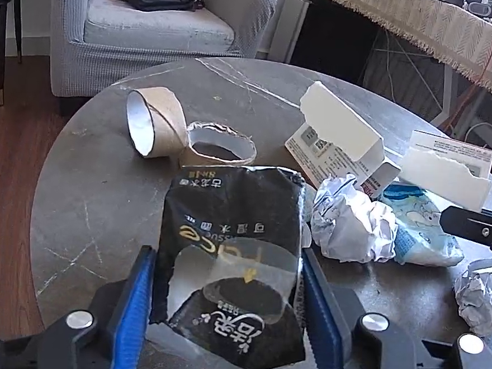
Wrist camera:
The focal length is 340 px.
- With 12 o'clock as straight ahead, which is closer to the direction of the tape roll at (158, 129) for a viewer at the camera looking where it looks: 3 o'clock or 9 o'clock?
= 9 o'clock
- Suppose the gripper picks items starting from the bottom of the frame and working up. Which of the tape roll or the black tissue pack does it pick first?
= the black tissue pack
- If you stood opposite the camera facing the lens, which side is the tape roll on, left or right?
= right
- With focus locked on the black tissue pack, does the tape roll sit behind the focus or in front of the focus?
= behind the focus
- If the items were listed from top to bottom as they appear in the image, would the tape roll come before the black tissue pack?
= yes
